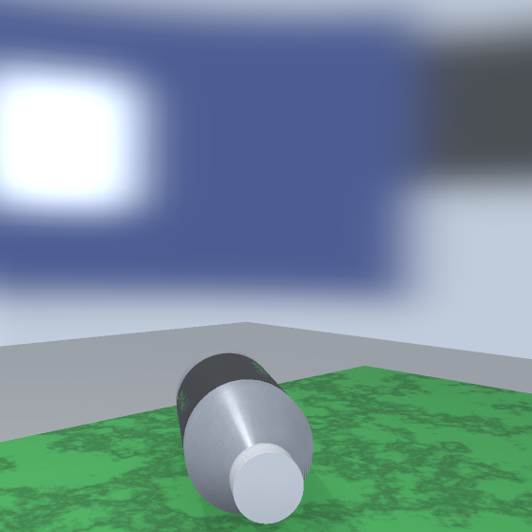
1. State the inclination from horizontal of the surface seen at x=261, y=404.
approximately 31°
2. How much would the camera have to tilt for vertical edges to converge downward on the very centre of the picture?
approximately 88°
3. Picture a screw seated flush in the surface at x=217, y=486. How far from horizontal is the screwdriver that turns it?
approximately 25°
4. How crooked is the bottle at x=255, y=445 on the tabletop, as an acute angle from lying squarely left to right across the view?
approximately 80°
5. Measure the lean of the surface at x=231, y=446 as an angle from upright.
approximately 33°
